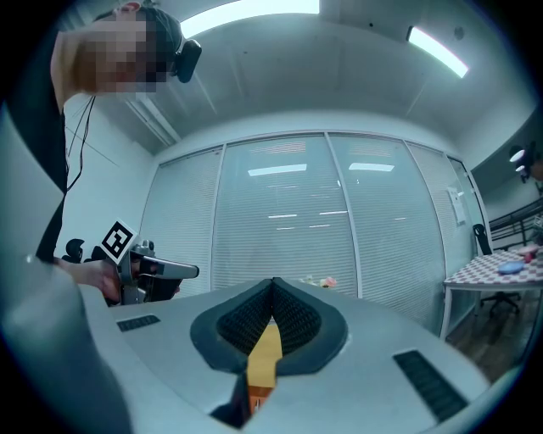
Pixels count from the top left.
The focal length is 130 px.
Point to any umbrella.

I'd need a view that shows the umbrella, and this one doesn't.

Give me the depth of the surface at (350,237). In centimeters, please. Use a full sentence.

The distance between the camera and the surface at (350,237) comes out to 83.6cm.

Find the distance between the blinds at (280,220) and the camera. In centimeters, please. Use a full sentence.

The camera sees the blinds at (280,220) at a depth of 95.3cm.

